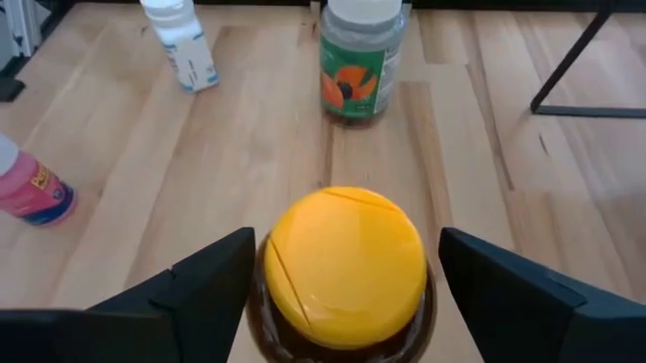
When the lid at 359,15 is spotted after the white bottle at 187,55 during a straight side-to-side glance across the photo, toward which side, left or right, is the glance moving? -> right
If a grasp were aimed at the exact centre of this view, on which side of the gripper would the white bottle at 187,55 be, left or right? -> left
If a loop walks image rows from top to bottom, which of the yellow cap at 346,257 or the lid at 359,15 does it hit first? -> the lid
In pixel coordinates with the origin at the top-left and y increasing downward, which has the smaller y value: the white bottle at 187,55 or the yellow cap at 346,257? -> the white bottle
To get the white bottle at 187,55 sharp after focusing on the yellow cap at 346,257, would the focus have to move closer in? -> no
